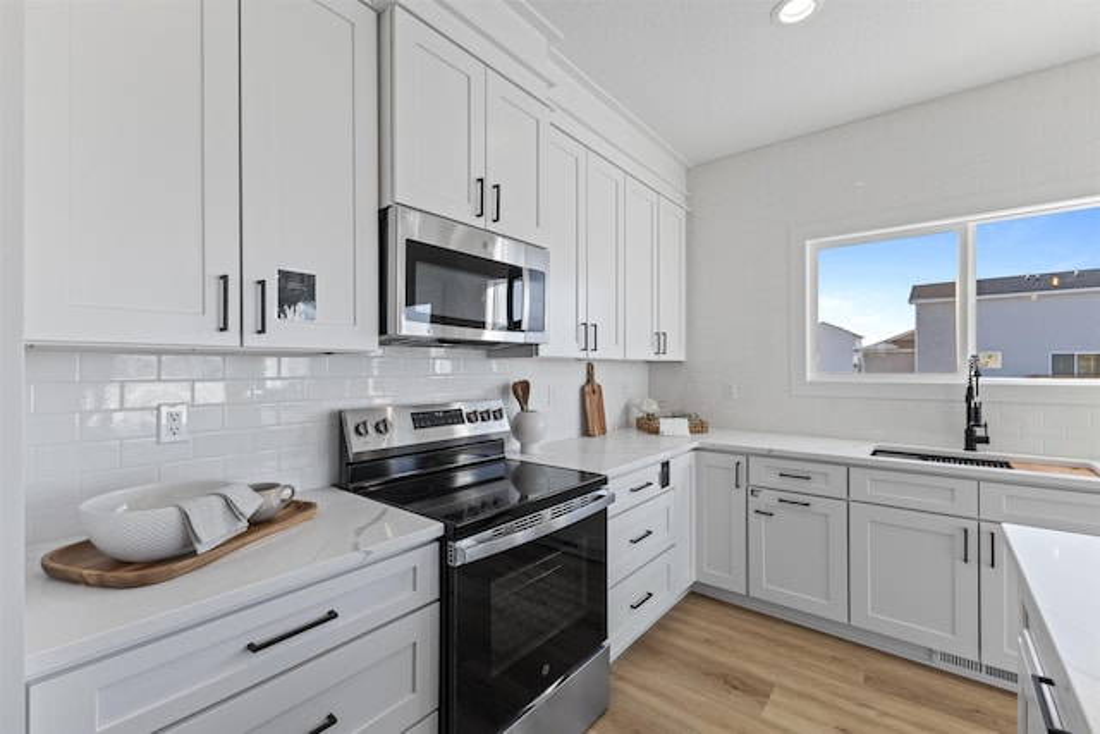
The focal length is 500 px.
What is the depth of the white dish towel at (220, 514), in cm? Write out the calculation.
Endpoints: (187, 529), (262, 499)
Real size ≈ 18.1 cm
Size in pixels = √((262 − 187)² + (529 − 499)²) = 81 px
Depth = focal length × real size / size in pixels = 500 × 18.1 / 81 = 111.7 cm
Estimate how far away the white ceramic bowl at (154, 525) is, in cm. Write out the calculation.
Endpoints: (79, 506), (230, 483)
Real size ≈ 30.6 cm
Size in pixels = √((230 − 79)² + (506 − 483)²) = 153 px
Depth = focal length × real size / size in pixels = 500 × 30.6 / 153 = 100.0 cm
